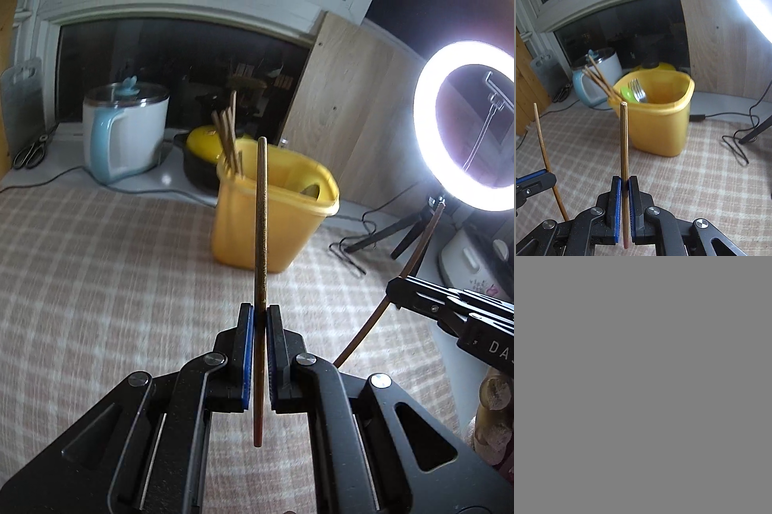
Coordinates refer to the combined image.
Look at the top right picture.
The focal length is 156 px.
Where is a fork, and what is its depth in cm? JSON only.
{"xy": [637, 92], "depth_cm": 31.5}
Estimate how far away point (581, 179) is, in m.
0.337
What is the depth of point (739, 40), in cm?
25.8
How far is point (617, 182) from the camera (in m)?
0.112
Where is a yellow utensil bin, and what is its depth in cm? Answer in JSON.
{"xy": [660, 129], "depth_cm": 25.0}
